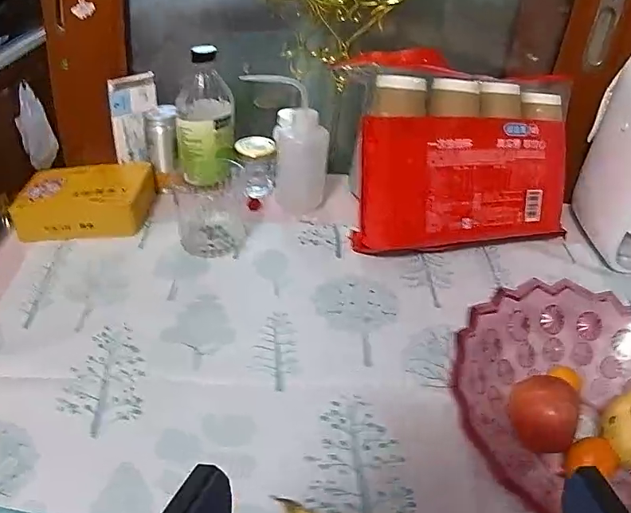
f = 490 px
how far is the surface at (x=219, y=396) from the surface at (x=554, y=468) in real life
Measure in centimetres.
About 29.7 cm apart.
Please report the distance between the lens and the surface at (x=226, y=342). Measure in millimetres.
I'd estimate 454 mm.
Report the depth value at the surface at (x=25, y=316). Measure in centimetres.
Its depth is about 46.9 cm.
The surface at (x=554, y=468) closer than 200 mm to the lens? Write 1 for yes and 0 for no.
0
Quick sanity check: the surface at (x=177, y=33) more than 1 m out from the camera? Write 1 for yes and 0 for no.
0
